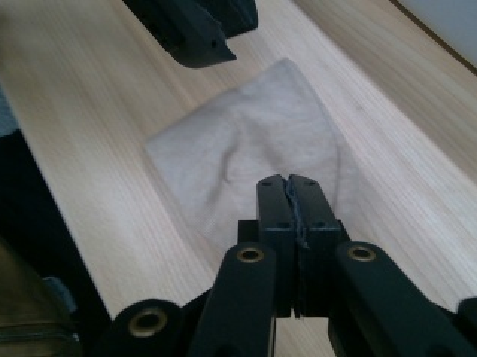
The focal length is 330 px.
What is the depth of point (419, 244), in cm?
14.7
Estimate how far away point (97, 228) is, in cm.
16.1
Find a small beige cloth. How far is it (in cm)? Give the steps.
Location: (258, 134)
Edge pixels: (184, 214), (335, 127)
Size in pixels = √((335 - 184)² + (214 - 127)²) = 174 px
Real size ≈ 8.9 cm
Distance from the camera = focal length × real size / size in pixels = 330 × 8.9 / 174 = 16.9 cm
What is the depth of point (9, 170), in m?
0.251
